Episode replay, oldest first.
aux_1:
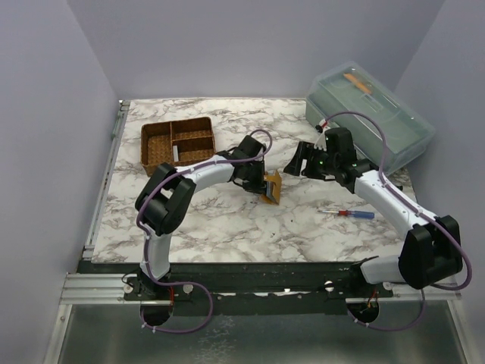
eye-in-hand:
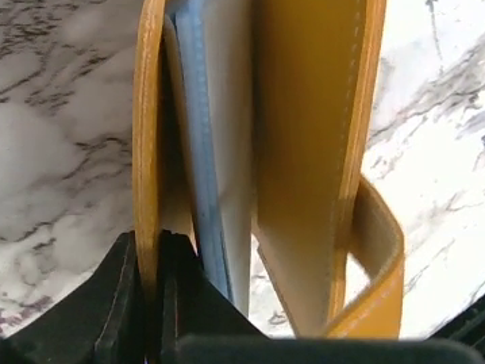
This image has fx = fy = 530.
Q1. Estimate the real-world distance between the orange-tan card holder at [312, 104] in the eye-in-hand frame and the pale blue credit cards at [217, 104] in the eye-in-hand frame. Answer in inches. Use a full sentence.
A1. As the crow flies, the orange-tan card holder at [312, 104] in the eye-in-hand frame to the pale blue credit cards at [217, 104] in the eye-in-hand frame is 1.2 inches.

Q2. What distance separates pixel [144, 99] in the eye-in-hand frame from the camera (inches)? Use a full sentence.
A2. Along the camera's viewing axis, pixel [144, 99] in the eye-in-hand frame is 3.6 inches out.

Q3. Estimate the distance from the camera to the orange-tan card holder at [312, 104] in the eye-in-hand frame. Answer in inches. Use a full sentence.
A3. The depth of the orange-tan card holder at [312, 104] in the eye-in-hand frame is 5.0 inches.

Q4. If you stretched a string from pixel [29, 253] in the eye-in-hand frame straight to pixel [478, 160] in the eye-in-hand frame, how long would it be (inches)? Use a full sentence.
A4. A string stretched from pixel [29, 253] in the eye-in-hand frame to pixel [478, 160] in the eye-in-hand frame would measure 9.4 inches.

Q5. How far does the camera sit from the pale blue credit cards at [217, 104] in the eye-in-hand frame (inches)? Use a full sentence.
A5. The photo places the pale blue credit cards at [217, 104] in the eye-in-hand frame at a depth of 4.2 inches.

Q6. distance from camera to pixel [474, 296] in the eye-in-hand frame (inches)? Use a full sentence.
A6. Relative to the camera, pixel [474, 296] in the eye-in-hand frame sits at a depth of 15.6 inches.

